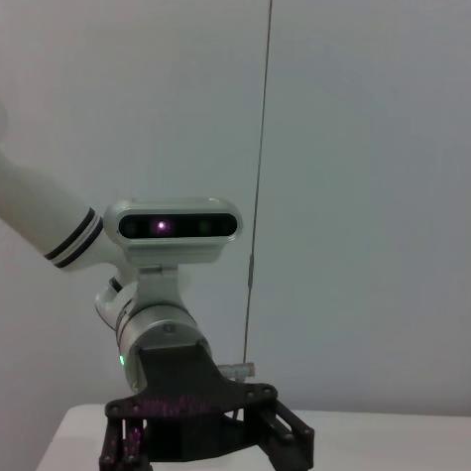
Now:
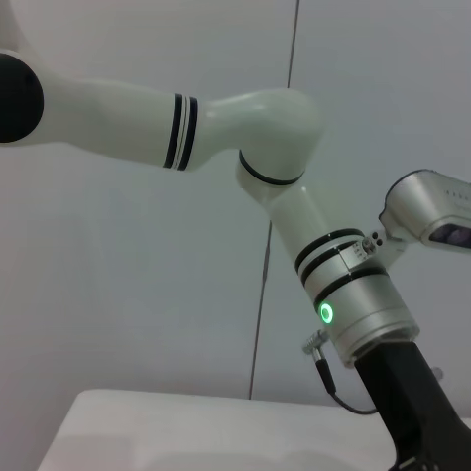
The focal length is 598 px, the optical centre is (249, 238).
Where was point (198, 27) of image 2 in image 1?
[173, 39]
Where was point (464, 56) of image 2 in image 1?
[440, 57]
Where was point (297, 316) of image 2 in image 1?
[285, 323]
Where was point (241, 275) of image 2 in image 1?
[226, 284]
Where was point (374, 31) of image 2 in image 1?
[348, 36]
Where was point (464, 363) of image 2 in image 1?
[453, 362]
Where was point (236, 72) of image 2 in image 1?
[213, 83]
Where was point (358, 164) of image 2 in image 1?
[338, 169]
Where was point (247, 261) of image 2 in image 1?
[232, 270]
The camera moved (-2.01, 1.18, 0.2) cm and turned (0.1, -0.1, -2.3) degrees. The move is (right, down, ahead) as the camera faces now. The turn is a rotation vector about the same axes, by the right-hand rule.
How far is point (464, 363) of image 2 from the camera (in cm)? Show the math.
Same point in image 1: (453, 362)
Lens distortion: small
Without the rotation = (453, 362) rotated by (-0.1, 0.1, 2.3) degrees = (449, 371)
Disparity in x = 449 - 464 = -15 px
Pixels from centre = 449 - 249 = 200 px
Depth = (focal length · move right - pixels from centre · move ahead) / disparity = (598 · (-2.01) - 200 · 0.2) / (-15) = (-1201.98 - 40) / (-15) = -1241.98 / (-15) = 82.8 cm
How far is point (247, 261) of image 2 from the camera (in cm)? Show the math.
Same point in image 1: (232, 270)
Lens distortion: small
Without the rotation = (232, 270) rotated by (-0.1, 0.1, 2.3) degrees = (232, 270)
Disparity in x = 232 - 247 = -15 px
Pixels from centre = 232 - 249 = -17 px
Depth = (focal length · move right - pixels from centre · move ahead) / disparity = (598 · (-2.01) - (-17) · 0.2) / (-15) = (-1201.98 - (-3.4)) / (-15) = -1198.58 / (-15) = 79.9 cm
